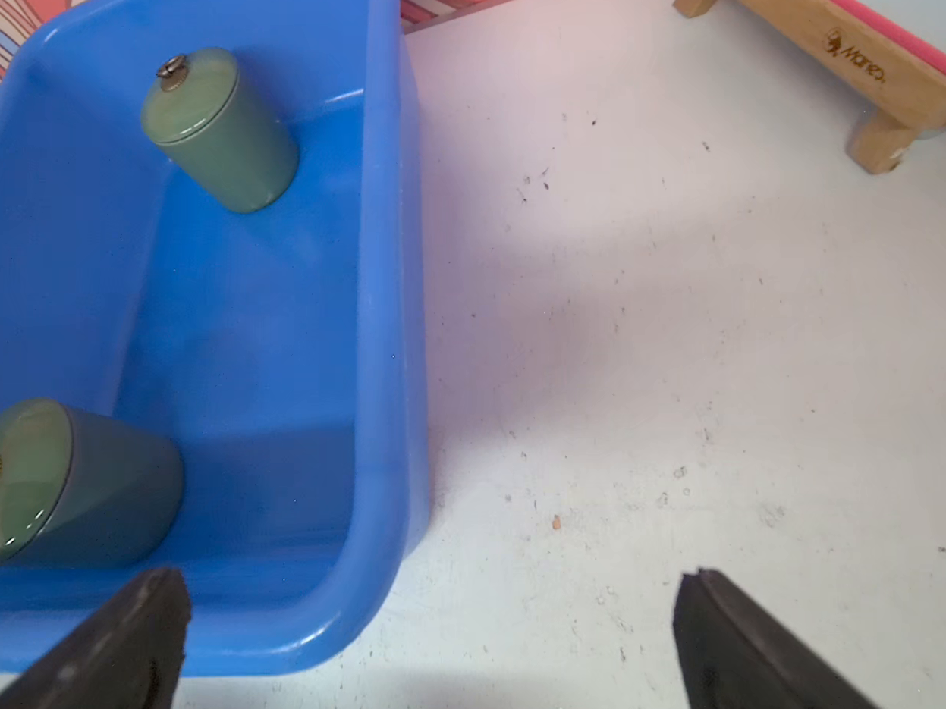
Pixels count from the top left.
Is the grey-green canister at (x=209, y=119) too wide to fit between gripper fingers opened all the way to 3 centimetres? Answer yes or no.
Yes

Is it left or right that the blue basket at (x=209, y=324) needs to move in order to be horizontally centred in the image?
Right

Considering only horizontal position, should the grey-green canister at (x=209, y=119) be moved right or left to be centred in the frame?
Right

